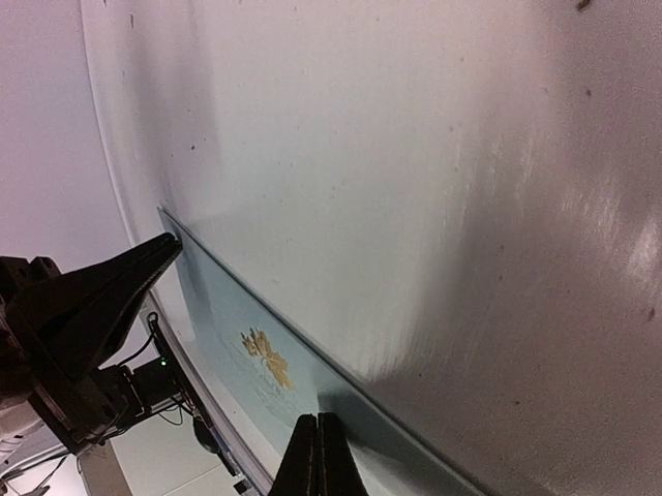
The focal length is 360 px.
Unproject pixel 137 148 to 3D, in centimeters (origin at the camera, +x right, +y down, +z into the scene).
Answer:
(-11.6, -6.3, 19.5)

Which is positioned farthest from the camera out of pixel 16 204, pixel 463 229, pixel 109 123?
pixel 16 204

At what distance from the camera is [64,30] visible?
336mm

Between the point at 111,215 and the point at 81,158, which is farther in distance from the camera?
the point at 111,215

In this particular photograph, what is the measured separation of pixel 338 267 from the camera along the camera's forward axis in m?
0.064

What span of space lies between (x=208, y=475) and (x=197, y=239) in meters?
1.855

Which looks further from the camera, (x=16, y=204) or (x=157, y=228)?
(x=16, y=204)

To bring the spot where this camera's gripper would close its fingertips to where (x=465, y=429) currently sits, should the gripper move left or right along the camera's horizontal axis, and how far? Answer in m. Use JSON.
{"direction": "right", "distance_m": 0.025}

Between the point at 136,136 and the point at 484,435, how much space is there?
22.0cm

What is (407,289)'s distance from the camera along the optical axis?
51 millimetres

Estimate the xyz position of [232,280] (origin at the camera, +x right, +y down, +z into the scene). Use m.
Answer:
(-0.030, 0.011, 0.115)

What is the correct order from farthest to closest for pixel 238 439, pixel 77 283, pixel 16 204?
1. pixel 16 204
2. pixel 238 439
3. pixel 77 283

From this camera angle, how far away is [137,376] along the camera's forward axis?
1.450 ft

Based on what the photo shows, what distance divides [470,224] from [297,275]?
0.152 feet

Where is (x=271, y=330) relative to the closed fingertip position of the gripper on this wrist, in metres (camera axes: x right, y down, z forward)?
(-0.015, -0.028, 0.008)

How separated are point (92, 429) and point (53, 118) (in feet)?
1.547

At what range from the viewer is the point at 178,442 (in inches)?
57.80

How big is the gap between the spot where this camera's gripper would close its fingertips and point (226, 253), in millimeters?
63

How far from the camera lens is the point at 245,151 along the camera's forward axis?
76mm

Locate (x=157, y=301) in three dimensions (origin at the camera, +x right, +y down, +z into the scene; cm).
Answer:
(-23.4, 7.4, 46.1)

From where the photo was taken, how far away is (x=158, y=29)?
9.7cm

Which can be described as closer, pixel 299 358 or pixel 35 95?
pixel 299 358

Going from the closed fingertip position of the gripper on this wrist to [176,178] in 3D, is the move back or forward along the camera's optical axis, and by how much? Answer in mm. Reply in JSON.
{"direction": "forward", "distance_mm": 40}

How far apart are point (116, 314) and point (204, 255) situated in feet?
0.166

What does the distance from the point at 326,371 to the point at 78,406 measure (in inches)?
4.60

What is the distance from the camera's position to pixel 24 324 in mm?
113

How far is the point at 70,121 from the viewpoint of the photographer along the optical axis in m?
0.403
